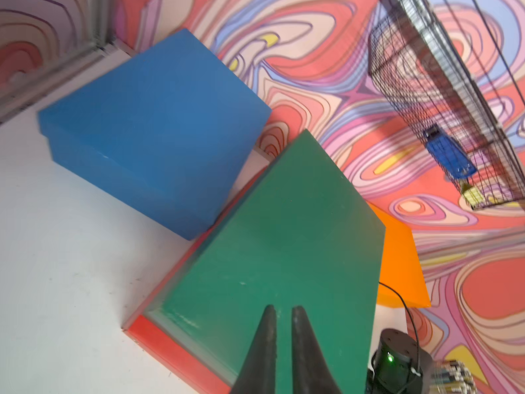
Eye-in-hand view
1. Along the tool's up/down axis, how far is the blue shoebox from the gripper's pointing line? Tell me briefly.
Just 0.8 cm up.
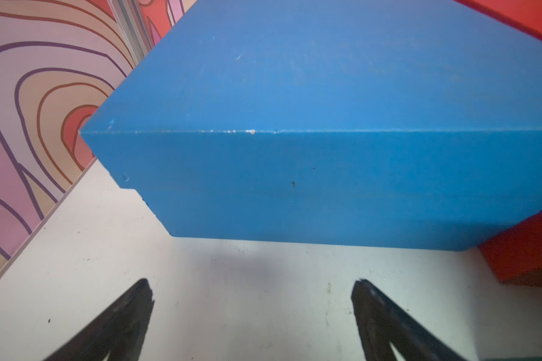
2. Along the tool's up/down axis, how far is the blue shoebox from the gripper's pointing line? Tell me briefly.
Just 6.8 cm up.
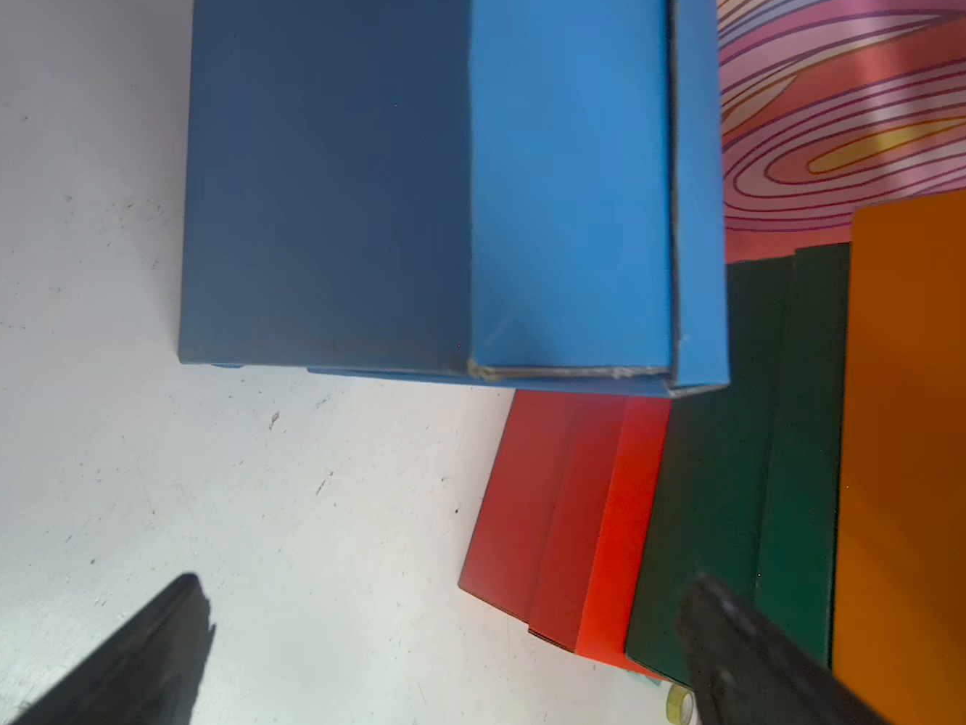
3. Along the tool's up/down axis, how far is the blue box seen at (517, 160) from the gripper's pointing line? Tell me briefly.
Just 6.8 cm up.
